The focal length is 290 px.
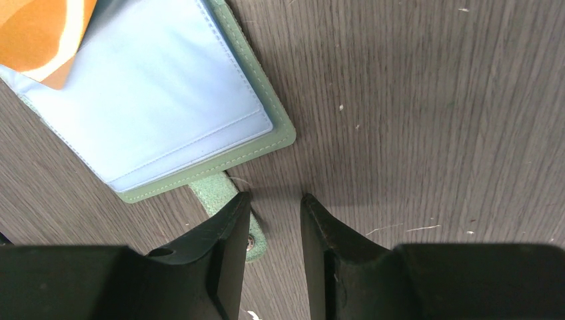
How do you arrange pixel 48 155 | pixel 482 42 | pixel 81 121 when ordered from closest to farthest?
pixel 482 42 < pixel 81 121 < pixel 48 155

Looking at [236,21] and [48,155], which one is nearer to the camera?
[236,21]

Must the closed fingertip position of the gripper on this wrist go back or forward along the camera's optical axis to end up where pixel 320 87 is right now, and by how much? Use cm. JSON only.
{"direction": "back", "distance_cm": 3.5}

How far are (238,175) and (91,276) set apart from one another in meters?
0.11

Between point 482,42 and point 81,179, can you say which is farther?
point 81,179

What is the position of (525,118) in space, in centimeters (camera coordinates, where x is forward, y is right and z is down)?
(11.4, 9.8, -1.8)

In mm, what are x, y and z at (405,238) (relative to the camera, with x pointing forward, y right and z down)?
(160, 70, 42)

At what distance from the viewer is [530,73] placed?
4.09 inches

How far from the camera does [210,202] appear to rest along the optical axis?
0.490 ft

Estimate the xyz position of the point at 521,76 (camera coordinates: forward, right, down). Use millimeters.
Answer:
(105, 89, -32)

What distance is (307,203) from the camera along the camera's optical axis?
0.406 ft

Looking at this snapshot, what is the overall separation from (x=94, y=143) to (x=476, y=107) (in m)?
0.16

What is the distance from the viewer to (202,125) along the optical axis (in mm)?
119

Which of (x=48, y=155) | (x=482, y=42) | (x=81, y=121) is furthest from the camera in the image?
(x=48, y=155)

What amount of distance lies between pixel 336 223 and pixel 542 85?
0.304ft

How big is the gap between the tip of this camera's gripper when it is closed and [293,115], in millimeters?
48

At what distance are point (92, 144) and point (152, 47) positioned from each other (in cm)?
5.8

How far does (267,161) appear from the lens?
13.8 centimetres

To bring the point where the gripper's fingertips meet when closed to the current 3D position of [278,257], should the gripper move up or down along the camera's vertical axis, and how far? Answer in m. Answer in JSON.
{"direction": "down", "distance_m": 0.041}

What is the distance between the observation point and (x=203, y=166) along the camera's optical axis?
13.3 cm

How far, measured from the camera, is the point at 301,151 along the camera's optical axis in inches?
5.22

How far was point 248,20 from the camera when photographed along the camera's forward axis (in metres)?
0.10

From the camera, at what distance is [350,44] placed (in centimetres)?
10.4

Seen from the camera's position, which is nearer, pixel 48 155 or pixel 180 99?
pixel 180 99

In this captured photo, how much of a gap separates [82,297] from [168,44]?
9.2 cm

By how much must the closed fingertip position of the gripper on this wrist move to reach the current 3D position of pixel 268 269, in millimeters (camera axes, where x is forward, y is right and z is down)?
(39, -4, 51)
